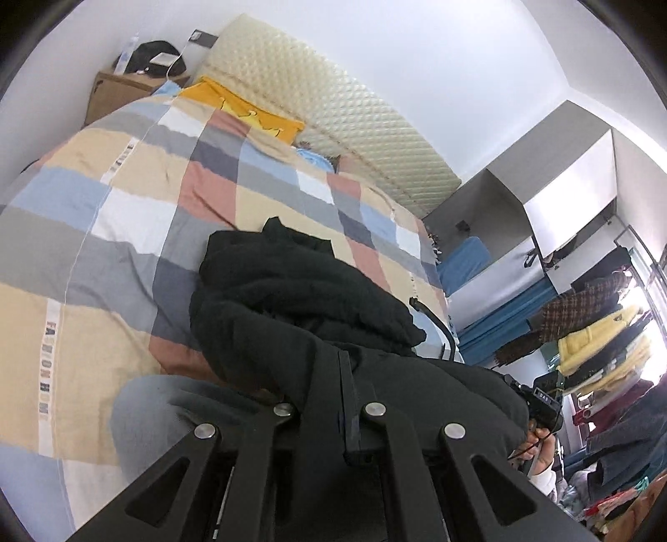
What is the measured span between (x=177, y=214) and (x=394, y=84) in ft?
4.495

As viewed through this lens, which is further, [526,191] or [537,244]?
[537,244]

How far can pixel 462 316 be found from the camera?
2161mm

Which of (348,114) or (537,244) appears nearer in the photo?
(348,114)

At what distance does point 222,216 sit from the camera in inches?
23.69

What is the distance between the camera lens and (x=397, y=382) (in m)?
0.148

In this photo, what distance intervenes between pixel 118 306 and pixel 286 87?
1.281m

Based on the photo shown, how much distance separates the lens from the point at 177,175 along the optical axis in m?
0.552

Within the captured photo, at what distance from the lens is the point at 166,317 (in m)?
0.369

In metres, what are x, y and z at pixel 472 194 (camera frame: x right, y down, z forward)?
(1.069, -0.729, 1.608)

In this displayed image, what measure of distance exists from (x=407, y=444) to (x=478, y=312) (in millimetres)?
2488

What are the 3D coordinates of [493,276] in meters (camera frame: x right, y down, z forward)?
(1.267, -0.122, 1.702)

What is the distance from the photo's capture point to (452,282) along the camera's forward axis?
166.1 cm

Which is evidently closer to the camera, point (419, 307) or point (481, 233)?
point (419, 307)

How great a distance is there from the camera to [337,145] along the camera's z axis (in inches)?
51.08

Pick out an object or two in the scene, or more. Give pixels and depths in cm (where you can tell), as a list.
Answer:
- black coat (300,300)
- cream quilted headboard (333,108): 112.8 cm
- checked bedspread (125,200): 40.5 cm

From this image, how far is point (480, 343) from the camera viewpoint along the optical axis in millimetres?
2177

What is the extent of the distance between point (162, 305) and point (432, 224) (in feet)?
6.208
